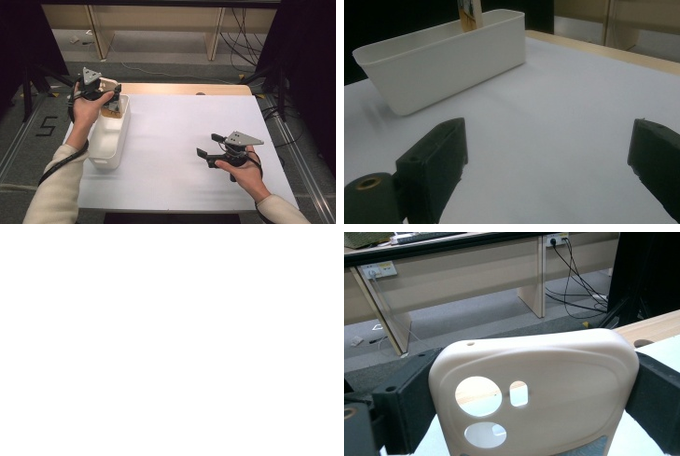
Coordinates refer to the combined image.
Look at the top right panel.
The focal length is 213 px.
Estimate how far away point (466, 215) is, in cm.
19.7
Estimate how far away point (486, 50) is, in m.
0.362
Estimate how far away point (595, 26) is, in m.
2.602
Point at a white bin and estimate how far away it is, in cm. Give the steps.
Pixel: (443, 61)
Opposite edges: (375, 85), (524, 22)
Size in the image = √((524 - 375)² + (85 - 22)²) = 162 px
Real size ≈ 25.9 cm
Distance = focal length × real size / size in the image = 213 × 25.9 / 162 = 34.1 cm
